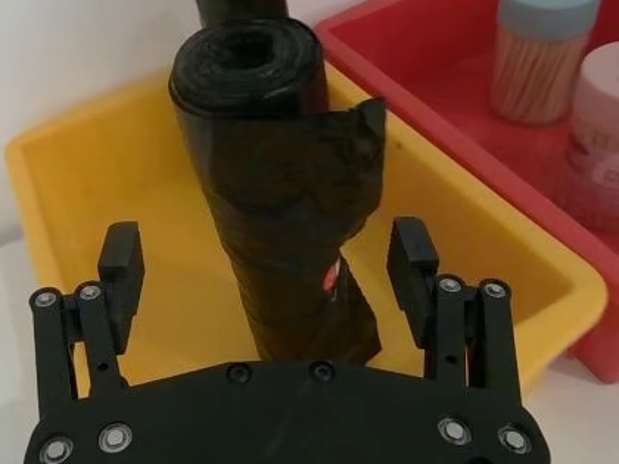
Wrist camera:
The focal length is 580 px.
Operator: Depth of the yellow bin at pixel column 74, row 170 from the viewer? Roughly is fine.
Robot: Depth: 33 centimeters.
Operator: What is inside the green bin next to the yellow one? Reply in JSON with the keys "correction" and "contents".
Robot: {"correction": "The bin next to the yellow one is red, not green.", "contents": "a clear container of thin sticks with a bluish-grey lid, and a container with a pale pink lid"}
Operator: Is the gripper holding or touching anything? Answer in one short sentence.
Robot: The gripper's jaws are open and don't appear to be holding anything.
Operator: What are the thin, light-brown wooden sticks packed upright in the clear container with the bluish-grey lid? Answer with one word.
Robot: Toothpicks
